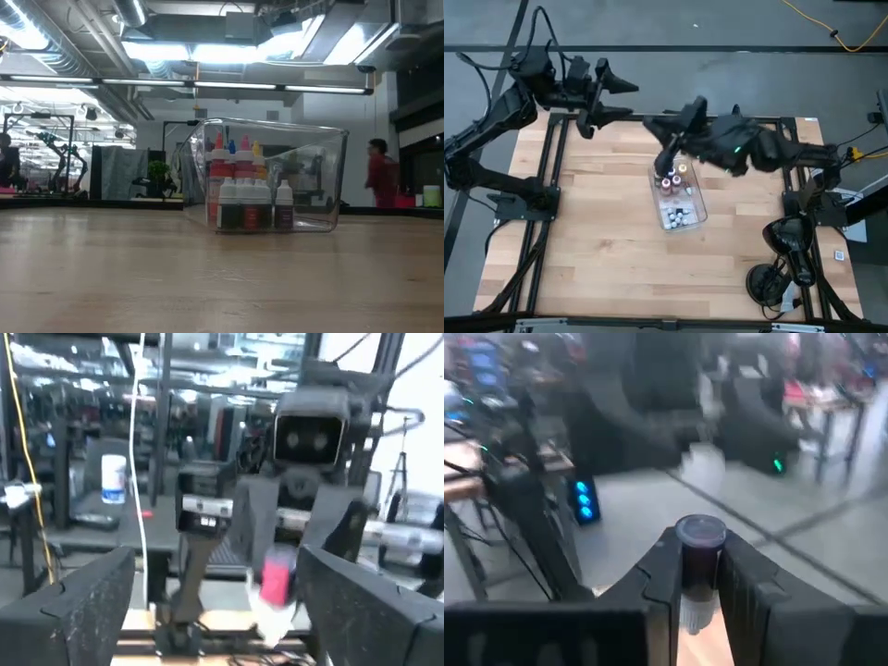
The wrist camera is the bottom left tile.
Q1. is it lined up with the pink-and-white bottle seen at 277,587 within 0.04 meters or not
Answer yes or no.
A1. No

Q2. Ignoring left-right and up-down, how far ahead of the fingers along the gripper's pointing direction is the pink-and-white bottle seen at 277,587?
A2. 1.2 inches

